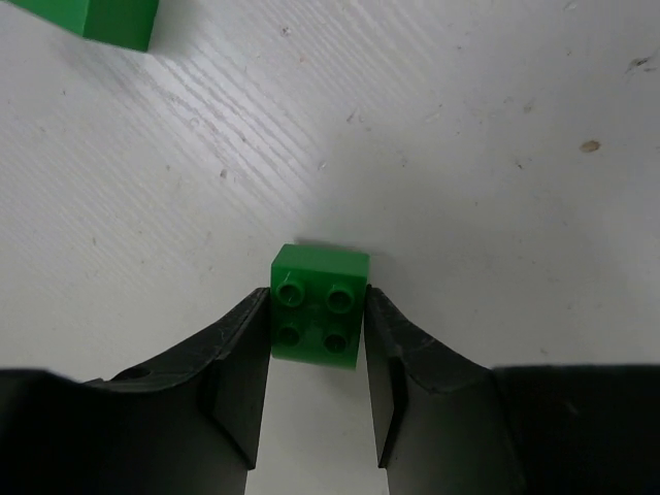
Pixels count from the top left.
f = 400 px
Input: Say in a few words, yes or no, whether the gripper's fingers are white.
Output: No, they are black.
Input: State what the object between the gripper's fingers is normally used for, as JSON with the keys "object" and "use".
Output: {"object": "toy building block", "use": "connecting with other blocks to build things in play"}
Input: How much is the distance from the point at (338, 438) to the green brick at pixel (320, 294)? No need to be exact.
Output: About 0.09 meters
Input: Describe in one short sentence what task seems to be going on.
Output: The gripper seems to be picking up or placing a toy block.
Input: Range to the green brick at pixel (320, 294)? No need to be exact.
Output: About 0.13 meters
